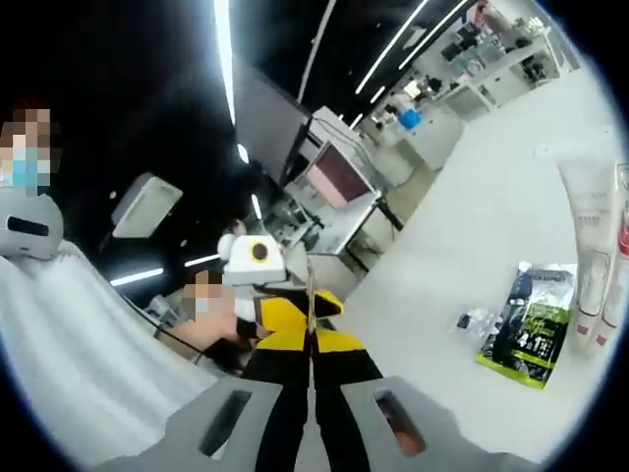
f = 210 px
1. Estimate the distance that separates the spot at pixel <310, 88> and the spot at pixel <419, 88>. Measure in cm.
about 231.8 centimeters
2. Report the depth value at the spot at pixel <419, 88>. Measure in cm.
about 310.8 centimeters
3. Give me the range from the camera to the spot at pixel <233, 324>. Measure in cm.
about 27.8 centimeters
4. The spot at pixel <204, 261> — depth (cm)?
about 453.3 centimeters
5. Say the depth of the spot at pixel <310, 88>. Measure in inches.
about 138.6 inches
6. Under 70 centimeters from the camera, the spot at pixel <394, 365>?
yes
